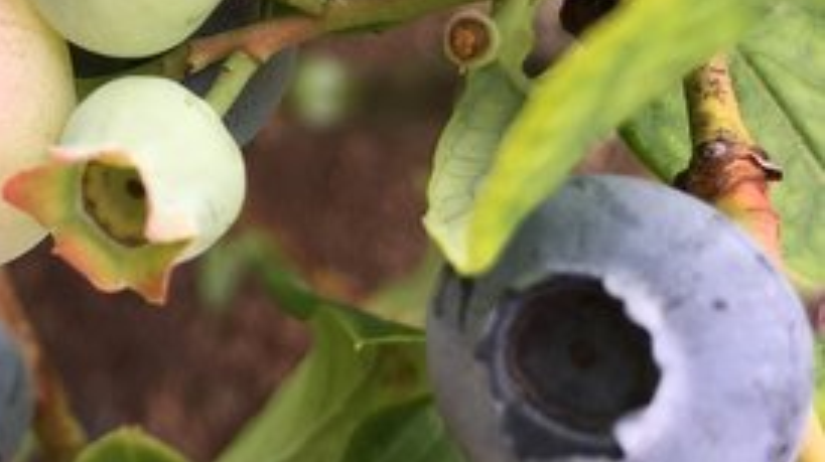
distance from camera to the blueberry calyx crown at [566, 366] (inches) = 4.3
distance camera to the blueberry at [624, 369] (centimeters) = 10.8
